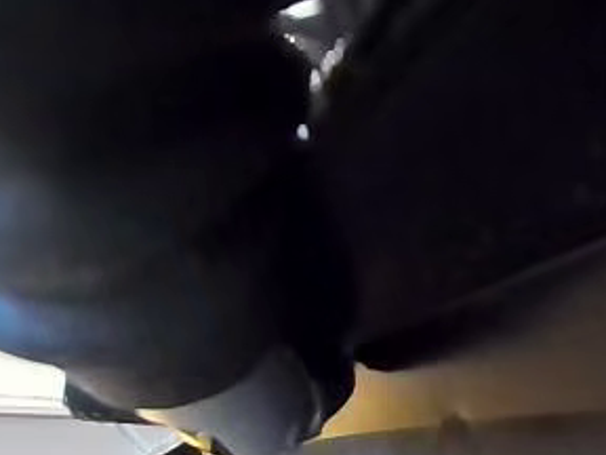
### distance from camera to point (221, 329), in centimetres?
About 6.3 centimetres.

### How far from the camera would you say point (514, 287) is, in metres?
About 0.065 metres.

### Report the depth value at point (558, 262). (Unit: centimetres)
About 6.0 centimetres.

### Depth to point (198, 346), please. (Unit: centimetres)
About 6.4 centimetres.

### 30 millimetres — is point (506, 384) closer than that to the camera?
No.

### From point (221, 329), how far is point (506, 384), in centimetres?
About 3.1 centimetres.

